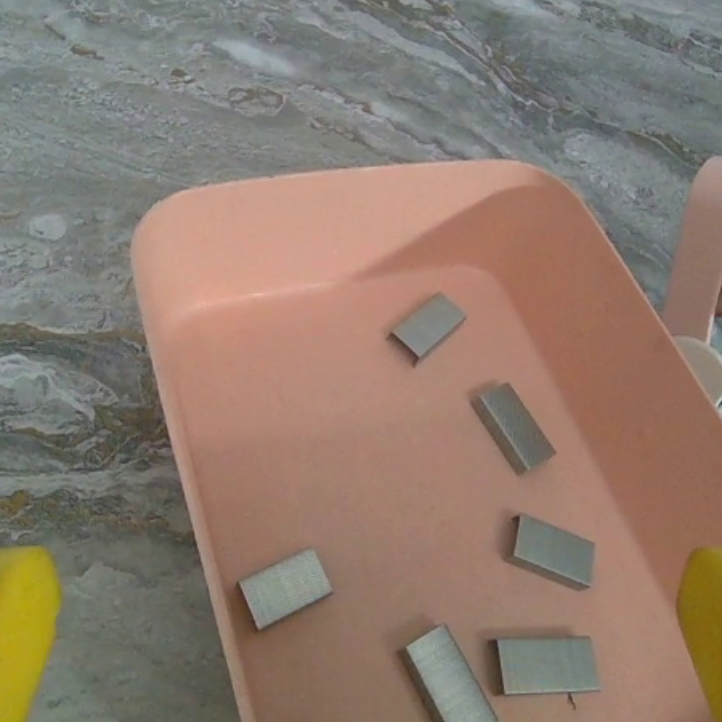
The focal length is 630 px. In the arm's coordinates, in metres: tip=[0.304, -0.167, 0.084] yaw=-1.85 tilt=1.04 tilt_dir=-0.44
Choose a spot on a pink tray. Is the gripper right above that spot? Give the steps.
Pink tray: pixel (321, 443)
Going straight down, the gripper lands at: (293, 646)
Offset right in the picture ≈ 0.005 m
Offset up in the picture ≈ 0.051 m
Picture right, in the arm's axes = (cos(yaw), sin(yaw)) = (cos(-1.85), sin(-1.85)) = (-0.276, -0.961)
Picture up, in the arm's axes = (-sin(yaw), cos(yaw)) = (0.961, -0.276)
Move = offset right * picture right + offset up * picture up = 0.005 * (-0.276, -0.961) + 0.051 * (0.961, -0.276) = (0.048, -0.019) m
New position = tip + move = (0.304, -0.167) + (0.048, -0.019) = (0.352, -0.186) m
Distance to move = sqrt(0.048^2 + (-0.019)^2) = 0.052 m
Lined up (within 0.02 m)? 0.052 >= 0.02, so no
